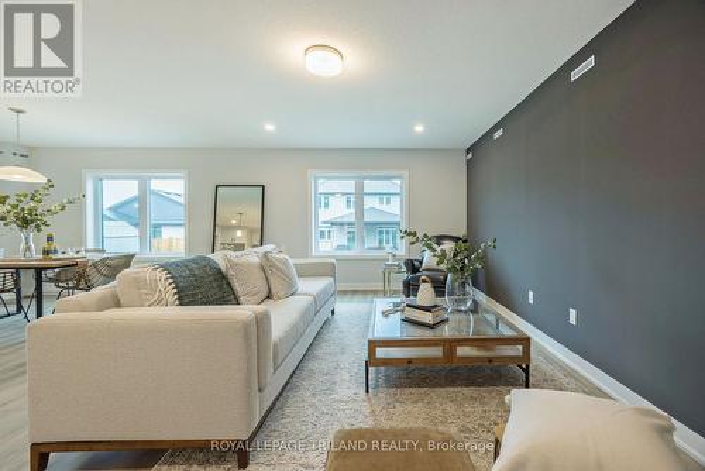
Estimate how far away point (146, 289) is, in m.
1.711
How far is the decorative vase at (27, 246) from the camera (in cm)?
354.3
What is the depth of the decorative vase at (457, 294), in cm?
255.9
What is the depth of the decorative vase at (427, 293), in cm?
254.9
